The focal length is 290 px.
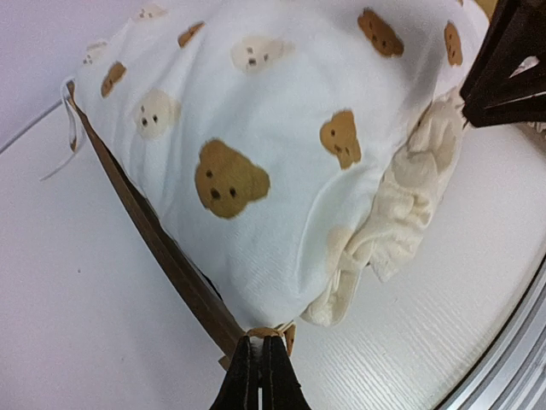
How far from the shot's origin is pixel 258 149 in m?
0.14

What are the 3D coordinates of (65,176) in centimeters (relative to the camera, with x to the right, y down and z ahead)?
(-29.8, -3.5, 36.4)

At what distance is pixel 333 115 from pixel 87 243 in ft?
1.02

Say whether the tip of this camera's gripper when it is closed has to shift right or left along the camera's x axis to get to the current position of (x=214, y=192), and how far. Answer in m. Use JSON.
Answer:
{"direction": "left", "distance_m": 0.024}

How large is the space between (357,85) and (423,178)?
7.3 cm

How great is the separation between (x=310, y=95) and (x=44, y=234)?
15.12 inches

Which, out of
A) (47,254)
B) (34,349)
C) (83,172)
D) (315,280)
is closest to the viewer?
(315,280)

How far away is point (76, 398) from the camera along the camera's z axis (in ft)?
0.71

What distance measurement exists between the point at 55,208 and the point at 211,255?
1.093 feet

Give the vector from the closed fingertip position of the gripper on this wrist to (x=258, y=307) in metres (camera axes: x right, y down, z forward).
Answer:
(-0.002, -0.005, 0.032)

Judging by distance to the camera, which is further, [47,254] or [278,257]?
[47,254]

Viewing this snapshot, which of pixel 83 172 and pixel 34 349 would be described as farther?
pixel 83 172

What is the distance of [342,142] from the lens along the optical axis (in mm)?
146

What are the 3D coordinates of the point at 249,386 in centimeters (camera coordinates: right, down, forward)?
(-0.4, 5.2, 7.0)

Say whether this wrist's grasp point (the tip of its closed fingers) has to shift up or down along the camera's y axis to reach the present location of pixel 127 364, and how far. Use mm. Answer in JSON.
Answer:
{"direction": "down", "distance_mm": 110}

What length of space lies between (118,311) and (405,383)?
11.38 inches

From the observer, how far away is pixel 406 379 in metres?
0.20

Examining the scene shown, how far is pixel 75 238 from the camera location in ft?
1.02

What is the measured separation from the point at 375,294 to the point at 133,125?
246 millimetres

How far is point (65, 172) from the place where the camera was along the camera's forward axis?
0.37m

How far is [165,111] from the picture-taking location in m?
0.17

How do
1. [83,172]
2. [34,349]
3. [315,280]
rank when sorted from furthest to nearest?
[83,172] > [34,349] > [315,280]

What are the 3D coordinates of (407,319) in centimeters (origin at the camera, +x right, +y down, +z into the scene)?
(13.2, 11.0, 23.1)

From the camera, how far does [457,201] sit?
282mm

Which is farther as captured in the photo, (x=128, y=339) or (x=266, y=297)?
(x=128, y=339)

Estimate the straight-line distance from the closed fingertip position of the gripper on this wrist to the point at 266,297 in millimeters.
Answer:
32

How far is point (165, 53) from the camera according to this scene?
0.18 meters
